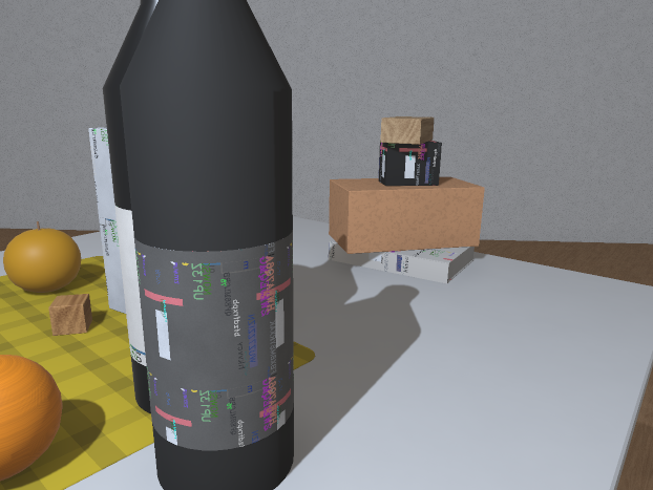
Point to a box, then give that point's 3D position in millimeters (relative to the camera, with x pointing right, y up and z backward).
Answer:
(409, 164), at (115, 111, -690)

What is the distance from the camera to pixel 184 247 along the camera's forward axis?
0.805 feet

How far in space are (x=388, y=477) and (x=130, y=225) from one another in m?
0.23

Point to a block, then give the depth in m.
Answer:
(406, 129), 0.652 m

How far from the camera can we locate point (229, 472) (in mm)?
283

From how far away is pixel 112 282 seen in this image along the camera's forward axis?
1.789 feet

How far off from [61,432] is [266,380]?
178 millimetres

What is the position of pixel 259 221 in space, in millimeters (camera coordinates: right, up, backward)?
(-34, 12, -253)

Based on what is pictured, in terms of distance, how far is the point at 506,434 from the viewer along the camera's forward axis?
1.170 ft

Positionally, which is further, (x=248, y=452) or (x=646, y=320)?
(x=646, y=320)

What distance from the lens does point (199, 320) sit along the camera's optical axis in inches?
10.07

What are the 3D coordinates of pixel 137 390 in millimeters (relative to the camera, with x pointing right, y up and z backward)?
(-144, -111, -381)

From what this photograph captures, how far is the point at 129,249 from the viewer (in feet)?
1.12

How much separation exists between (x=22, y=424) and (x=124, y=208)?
14.2 cm

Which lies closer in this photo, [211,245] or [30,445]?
[211,245]

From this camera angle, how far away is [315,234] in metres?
0.88

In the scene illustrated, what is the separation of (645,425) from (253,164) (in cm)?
192.3

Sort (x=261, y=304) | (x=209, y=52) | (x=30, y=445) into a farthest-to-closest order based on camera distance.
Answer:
(x=30, y=445) → (x=261, y=304) → (x=209, y=52)

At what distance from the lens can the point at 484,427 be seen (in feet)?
1.20

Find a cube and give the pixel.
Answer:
(70, 314)
